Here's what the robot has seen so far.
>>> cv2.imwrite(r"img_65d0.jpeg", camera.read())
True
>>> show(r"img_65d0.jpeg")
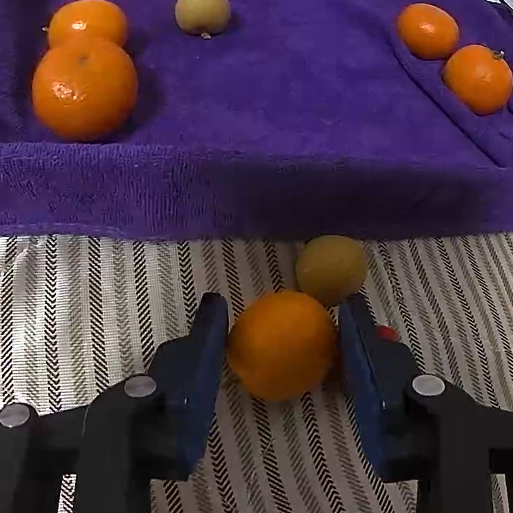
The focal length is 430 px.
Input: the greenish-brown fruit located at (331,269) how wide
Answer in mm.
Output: Roughly 24 millimeters
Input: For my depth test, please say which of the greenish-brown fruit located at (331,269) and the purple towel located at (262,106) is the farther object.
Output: The purple towel
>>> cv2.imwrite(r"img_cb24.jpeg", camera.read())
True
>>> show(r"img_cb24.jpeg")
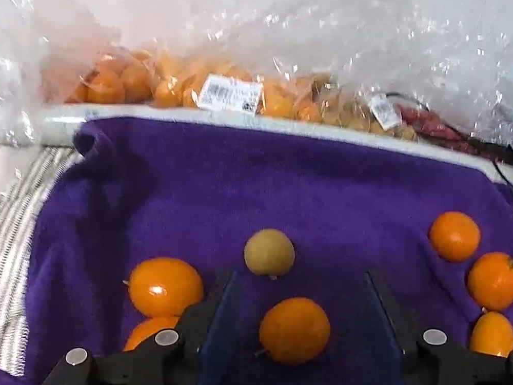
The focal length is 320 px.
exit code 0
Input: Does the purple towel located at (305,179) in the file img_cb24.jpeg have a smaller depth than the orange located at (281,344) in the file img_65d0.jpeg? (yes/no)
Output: No
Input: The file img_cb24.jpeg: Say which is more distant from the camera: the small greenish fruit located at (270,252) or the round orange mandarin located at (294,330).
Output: The small greenish fruit
